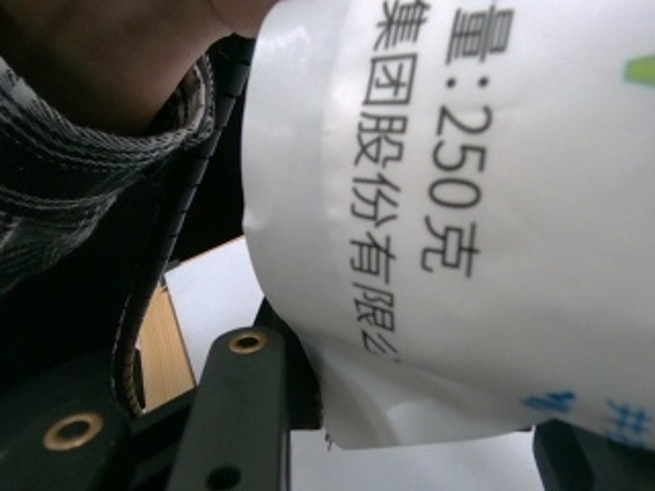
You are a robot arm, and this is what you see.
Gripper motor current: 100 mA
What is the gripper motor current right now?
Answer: The gripper motor current is 100 mA.
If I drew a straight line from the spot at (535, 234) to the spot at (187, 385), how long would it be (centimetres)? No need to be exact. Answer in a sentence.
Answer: Measured in 3D, the distance from the spot at (535, 234) to the spot at (187, 385) is 28 cm.
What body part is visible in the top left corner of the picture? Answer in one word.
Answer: Arm
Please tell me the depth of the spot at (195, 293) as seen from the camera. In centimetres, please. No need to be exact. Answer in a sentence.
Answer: The spot at (195, 293) sits 37 cm from the camera.
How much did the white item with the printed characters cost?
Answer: I can't tell its cost from this photo.
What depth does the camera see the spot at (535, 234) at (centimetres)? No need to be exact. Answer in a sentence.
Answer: The distance between the lens and the spot at (535, 234) is 5 cm.
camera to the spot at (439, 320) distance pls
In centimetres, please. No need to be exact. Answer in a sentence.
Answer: The picture puts the spot at (439, 320) at a depth of 6 cm.
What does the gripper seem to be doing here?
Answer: It seems to be holding or grasping a white package with Chinese printing on it.
